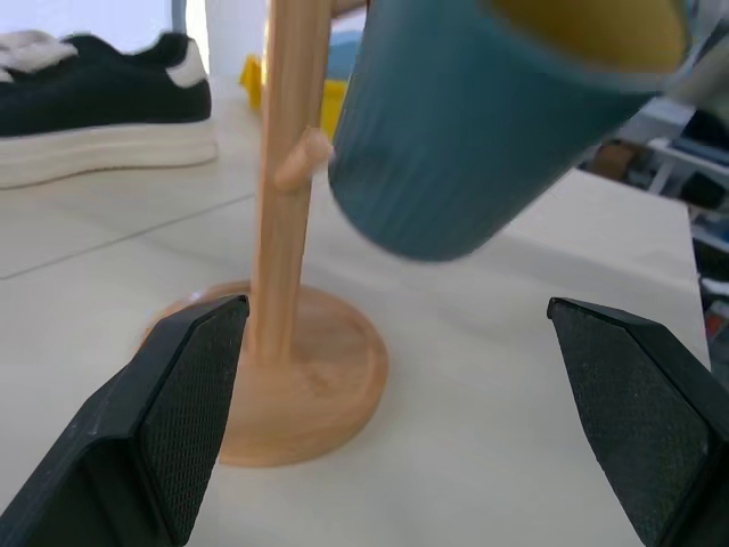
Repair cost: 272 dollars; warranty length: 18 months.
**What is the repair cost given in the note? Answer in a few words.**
272 dollars

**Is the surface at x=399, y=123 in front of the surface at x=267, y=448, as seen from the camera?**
Yes.

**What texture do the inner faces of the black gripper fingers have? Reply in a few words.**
A fine, bumpy texture

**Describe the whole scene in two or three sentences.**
A wooden stand with a peg sits on a white table, with a blue mug that is yellow inside tilted beside it. A dark shoe with a white sole is behind them on the left, and a cluttered area is blurred on the right. Two black gripper fingers reach in from the bottom corners.

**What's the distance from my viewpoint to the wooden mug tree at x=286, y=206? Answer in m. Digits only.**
0.183

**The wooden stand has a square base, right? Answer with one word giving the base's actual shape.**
Round

